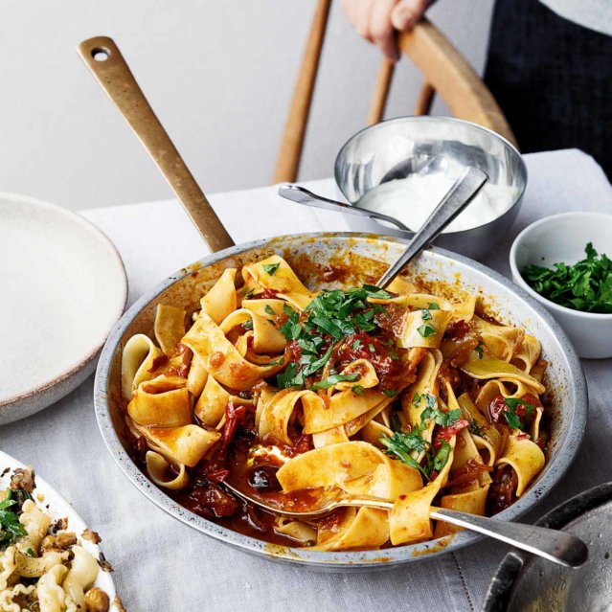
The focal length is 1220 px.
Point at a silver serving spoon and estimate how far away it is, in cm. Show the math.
Position in the image: (479, 524)
Endpoints: (223, 484), (585, 547)
Apparent span = √((585 − 223)² + (547 − 484)²) = 367 px
Real span ≈ 17.8 cm
Distance = focal length × real span / apparent span = 1220 × 17.8 / 367 = 59.2 cm
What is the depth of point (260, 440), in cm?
71.6
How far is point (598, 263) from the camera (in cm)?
80.3
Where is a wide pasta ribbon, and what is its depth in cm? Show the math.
Position in the image: (350, 471)
Endpoints: (281, 467), (419, 475)
Apparent span = √((419 − 281)² + (475 − 467)²) = 138 px
Real span ≈ 7.8 cm
Distance = focal length × real span / apparent span = 1220 × 7.8 / 138 = 69.0 cm
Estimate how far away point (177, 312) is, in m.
0.769
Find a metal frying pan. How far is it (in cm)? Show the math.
Position in the image: (312, 271)
Endpoints: (79, 49), (557, 478)
Apparent span = √((557 − 79)² + (478 − 49)²) = 642 px
Real span ≈ 40.6 cm
Distance = focal length × real span / apparent span = 1220 × 40.6 / 642 = 77.2 cm
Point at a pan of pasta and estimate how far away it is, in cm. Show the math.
Position in the image: (340, 398)
Endpoints: (95, 391), (585, 406)
Apparent span = √((585 − 95)² + (406 − 391)²) = 490 px
Real span ≈ 28.9 cm
Distance = focal length × real span / apparent span = 1220 × 28.9 / 490 = 72.0 cm
